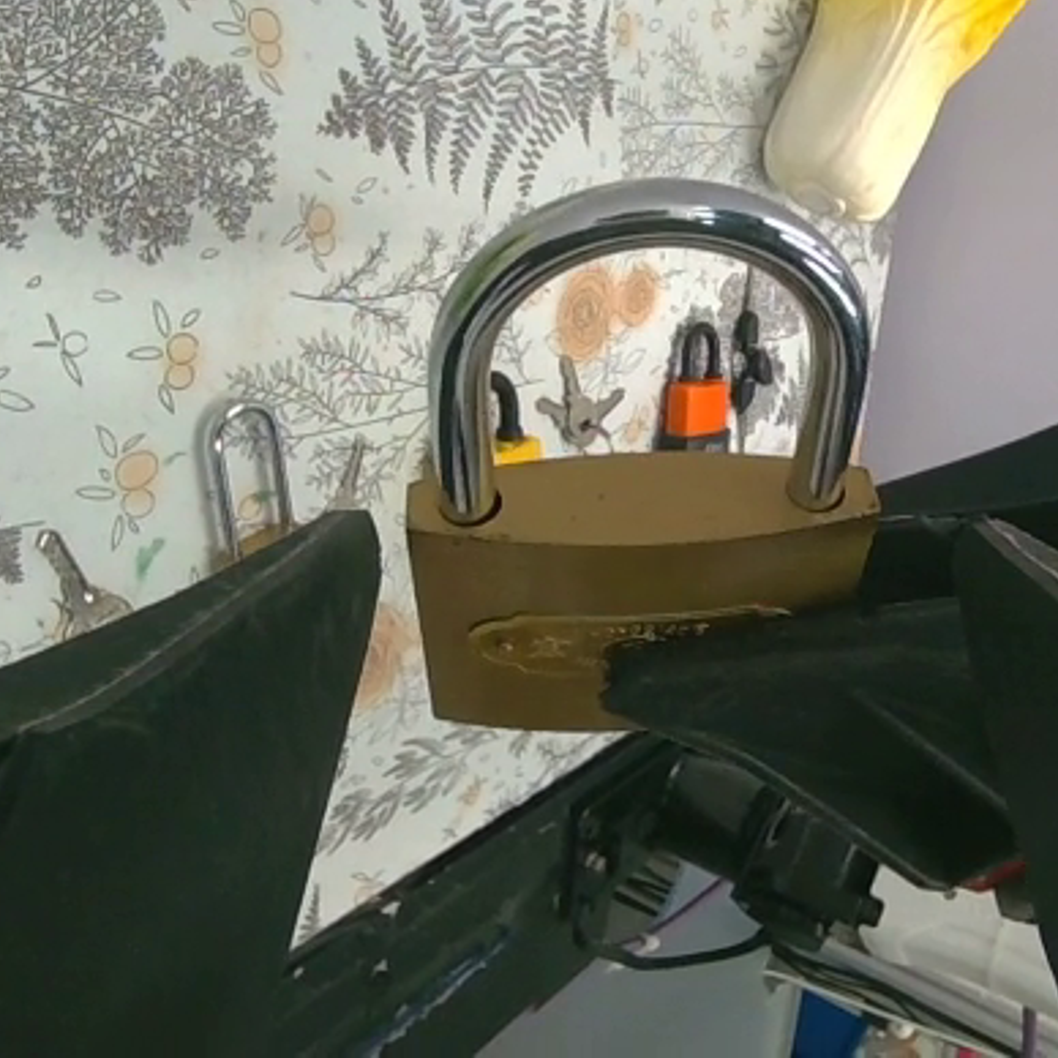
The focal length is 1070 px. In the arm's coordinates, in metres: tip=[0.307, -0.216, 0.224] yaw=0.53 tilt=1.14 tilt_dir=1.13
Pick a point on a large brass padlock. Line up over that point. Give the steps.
Large brass padlock: at (554, 560)
Spot straight below the gripper: (666, 542)
Error right in the picture ≈ -0.011 m
Error up in the picture ≈ -0.001 m
Picture right, in the arm's axes = (cos(yaw), sin(yaw)) = (cos(0.53), sin(0.53)) = (0.863, 0.506)
Picture up, in the arm's axes = (-sin(yaw), cos(yaw)) = (-0.506, 0.863)
Move = error right × picture right + error up × picture up = -0.011 × (0.863, 0.506) + (-0.001) × (-0.506, 0.863) = (-0.009, -0.006) m
Goal = tip + move = (0.307, -0.216) + (-0.009, -0.006) = (0.298, -0.222) m
Length of the move = √((-0.009)² + (-0.006)²) = 0.011 m
Already lined up (within 0.02 m)? 0.011 < 0.02, so yes
